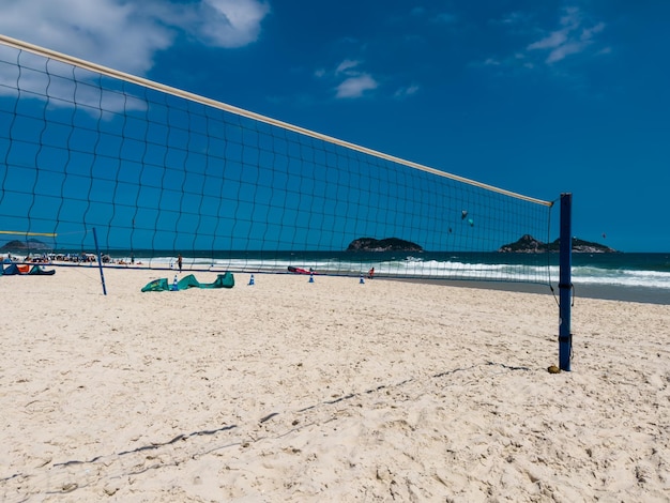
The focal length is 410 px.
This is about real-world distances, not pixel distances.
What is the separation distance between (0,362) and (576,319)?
800 centimetres

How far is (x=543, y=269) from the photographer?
24734 mm

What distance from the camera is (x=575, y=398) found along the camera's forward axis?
3025 mm

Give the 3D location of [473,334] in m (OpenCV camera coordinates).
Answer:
(1.83, 1.10, 5.45)

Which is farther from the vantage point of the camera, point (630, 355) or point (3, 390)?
point (630, 355)

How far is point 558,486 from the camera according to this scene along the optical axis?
1.98 meters

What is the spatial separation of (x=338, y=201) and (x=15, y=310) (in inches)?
210

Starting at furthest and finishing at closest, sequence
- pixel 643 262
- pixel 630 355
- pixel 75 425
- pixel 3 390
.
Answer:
pixel 643 262 > pixel 630 355 > pixel 3 390 > pixel 75 425

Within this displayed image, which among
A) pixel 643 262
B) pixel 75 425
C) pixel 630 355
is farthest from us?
pixel 643 262

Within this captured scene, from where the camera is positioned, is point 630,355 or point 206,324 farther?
point 206,324

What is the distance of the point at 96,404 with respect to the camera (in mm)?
2916

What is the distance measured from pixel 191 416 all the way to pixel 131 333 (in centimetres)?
271

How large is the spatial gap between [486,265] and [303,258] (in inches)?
651

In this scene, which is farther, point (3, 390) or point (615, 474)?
point (3, 390)

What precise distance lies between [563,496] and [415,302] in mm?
7118

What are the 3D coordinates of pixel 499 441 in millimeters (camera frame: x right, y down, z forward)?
(943, 1091, 2367)

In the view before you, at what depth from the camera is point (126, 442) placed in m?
2.42

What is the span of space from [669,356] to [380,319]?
3500 millimetres

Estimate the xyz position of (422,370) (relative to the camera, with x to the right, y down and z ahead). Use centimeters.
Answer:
(78, 107, 368)

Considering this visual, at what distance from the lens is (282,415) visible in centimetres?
274

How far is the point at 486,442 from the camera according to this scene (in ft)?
7.73

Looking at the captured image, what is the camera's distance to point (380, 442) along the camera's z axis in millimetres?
2352

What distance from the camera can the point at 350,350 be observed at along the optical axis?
4.33 m
